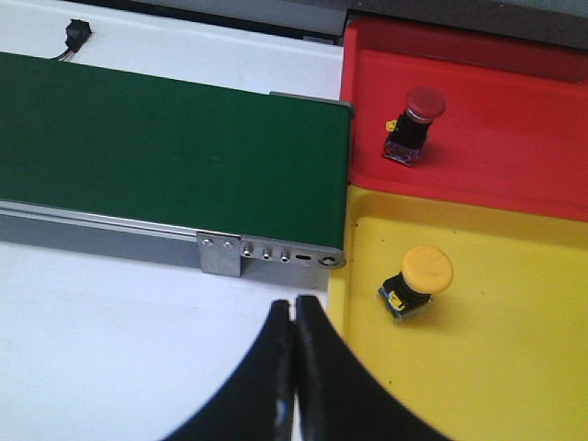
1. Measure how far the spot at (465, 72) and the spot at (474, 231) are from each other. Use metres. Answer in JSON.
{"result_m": 0.230}
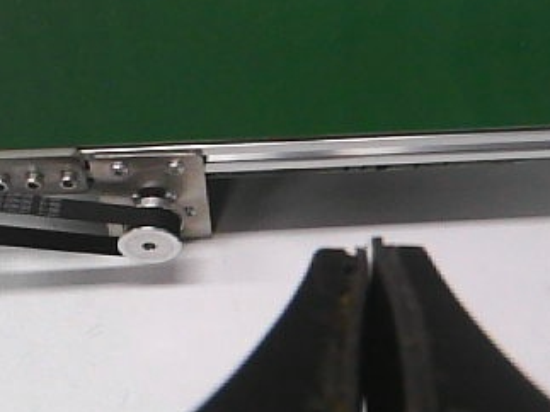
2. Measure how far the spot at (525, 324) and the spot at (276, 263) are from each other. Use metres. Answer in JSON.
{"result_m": 0.123}
